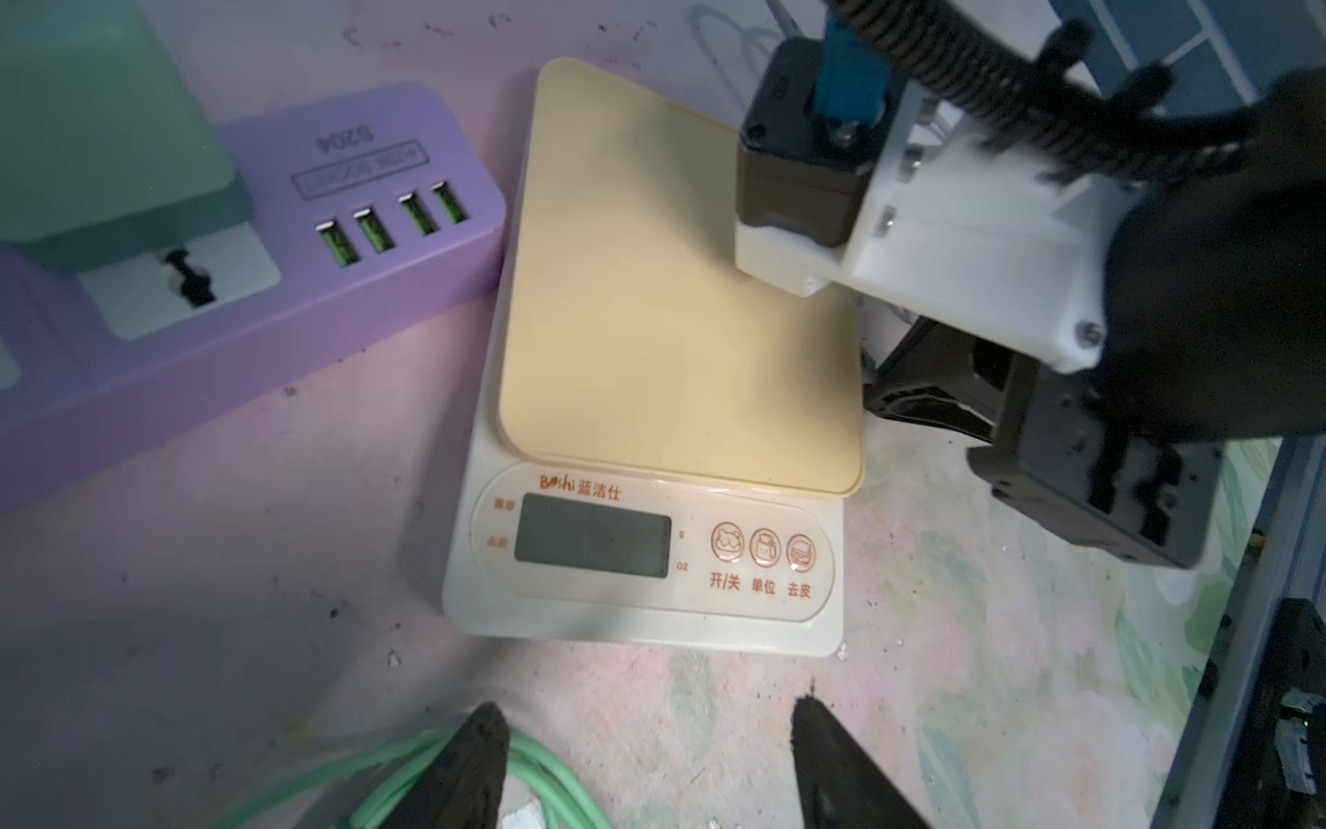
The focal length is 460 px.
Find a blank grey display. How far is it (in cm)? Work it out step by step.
Pixel: (591, 535)
Edges: (518, 526), (669, 545)
Size in the image = sqrt((669 - 518)**2 + (545 - 526)**2) = 152 px
Actual size ~ 4.5 cm
Distance = focal length * actual size / size in the image = 460 * 4.5 / 152 = 13.6 cm
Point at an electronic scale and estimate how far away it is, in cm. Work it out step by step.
Pixel: (668, 287)
Edges: (489, 343), (861, 389)
Size in the image = sqrt((861 - 489)**2 + (389 - 343)**2) = 375 px
Actual size ~ 13.2 cm
Distance = focal length * actual size / size in the image = 460 * 13.2 / 375 = 16.2 cm
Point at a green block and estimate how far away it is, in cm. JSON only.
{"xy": [107, 144], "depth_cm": 8.6}
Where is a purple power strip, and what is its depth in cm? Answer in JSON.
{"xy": [286, 287], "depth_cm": 11.4}
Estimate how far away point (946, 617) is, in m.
0.21
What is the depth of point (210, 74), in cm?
14.0
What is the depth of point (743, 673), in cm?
16.7
